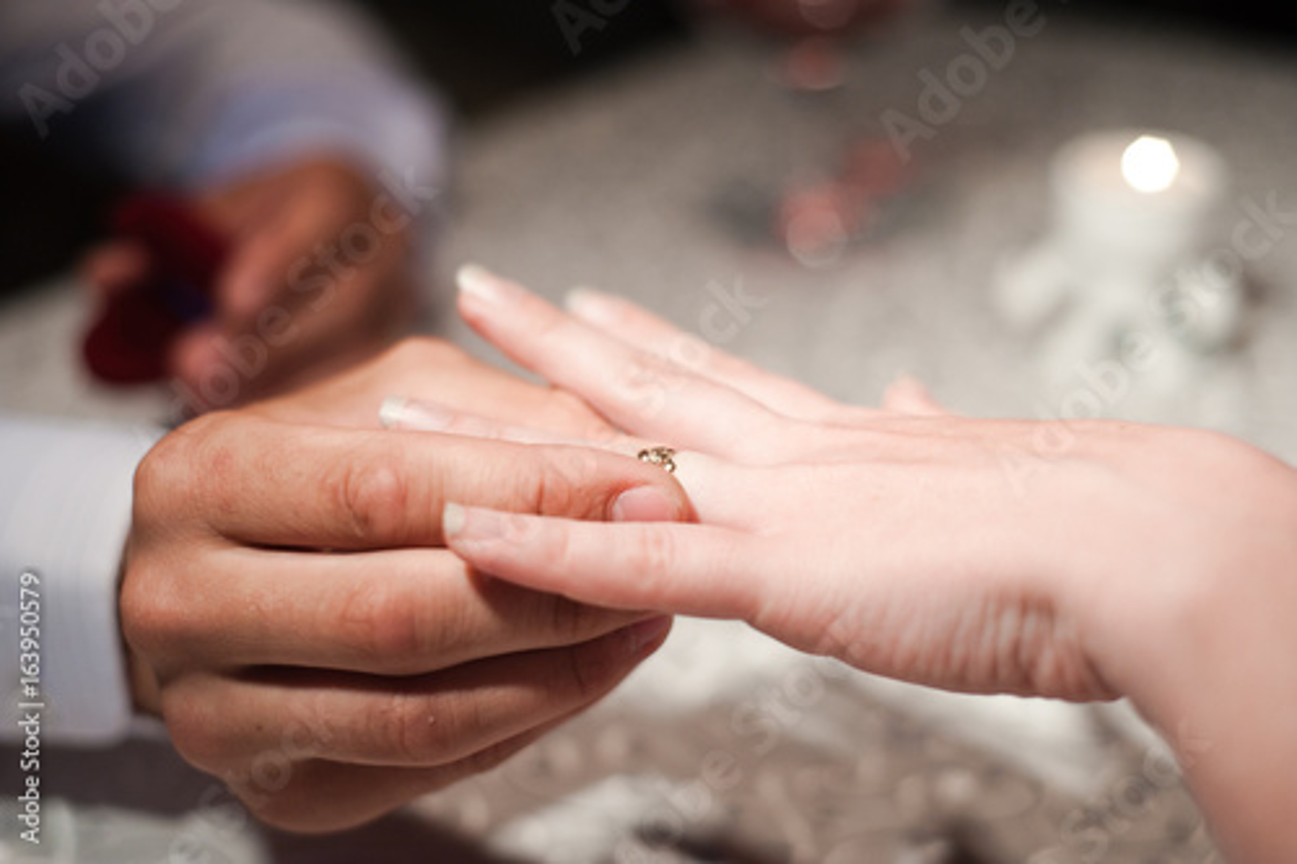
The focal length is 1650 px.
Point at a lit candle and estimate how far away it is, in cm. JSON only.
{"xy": [1134, 201], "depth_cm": 49.8}
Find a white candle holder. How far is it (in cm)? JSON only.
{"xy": [1129, 273], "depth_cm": 50.2}
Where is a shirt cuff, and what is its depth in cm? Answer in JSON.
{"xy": [333, 125], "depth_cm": 59.2}
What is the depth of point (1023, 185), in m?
0.615
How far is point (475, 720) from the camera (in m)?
0.334
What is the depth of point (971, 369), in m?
0.509
